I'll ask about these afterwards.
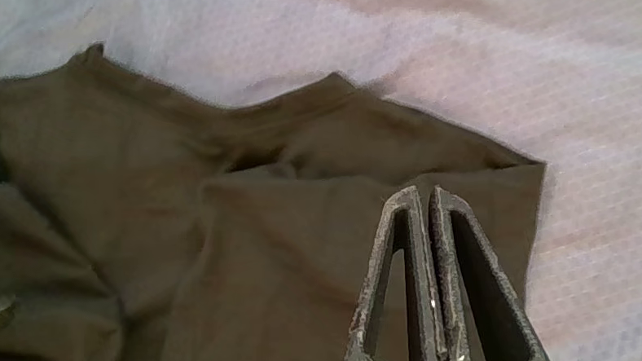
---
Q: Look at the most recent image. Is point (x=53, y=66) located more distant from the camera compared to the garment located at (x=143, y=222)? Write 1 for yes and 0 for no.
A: 1
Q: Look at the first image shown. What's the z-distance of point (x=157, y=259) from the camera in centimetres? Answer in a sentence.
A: It's roughly 37.2 cm from the lens.
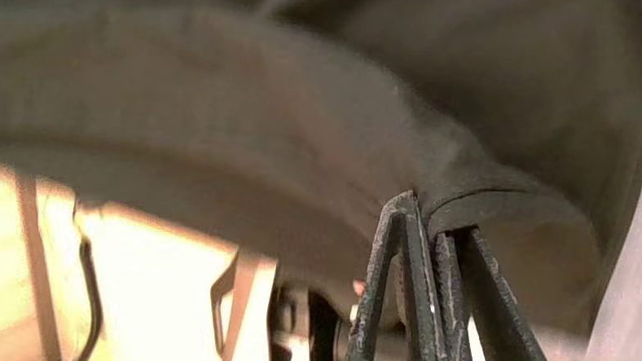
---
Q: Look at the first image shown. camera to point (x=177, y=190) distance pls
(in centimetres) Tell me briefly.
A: Approximately 37.9 cm.
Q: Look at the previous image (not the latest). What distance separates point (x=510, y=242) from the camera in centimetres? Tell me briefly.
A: 30.8 cm or so.
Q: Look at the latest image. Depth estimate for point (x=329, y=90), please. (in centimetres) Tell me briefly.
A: Roughly 19.4 cm.
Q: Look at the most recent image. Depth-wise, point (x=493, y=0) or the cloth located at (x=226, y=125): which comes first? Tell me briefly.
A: Point (x=493, y=0), it seems.
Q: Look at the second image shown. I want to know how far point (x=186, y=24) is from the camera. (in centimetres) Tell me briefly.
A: About 22.9 cm from the camera.
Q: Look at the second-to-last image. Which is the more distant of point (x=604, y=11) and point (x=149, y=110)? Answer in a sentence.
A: Point (x=149, y=110), it's more distant.
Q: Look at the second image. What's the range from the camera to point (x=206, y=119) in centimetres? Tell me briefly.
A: Roughly 24.0 cm from the viewpoint.
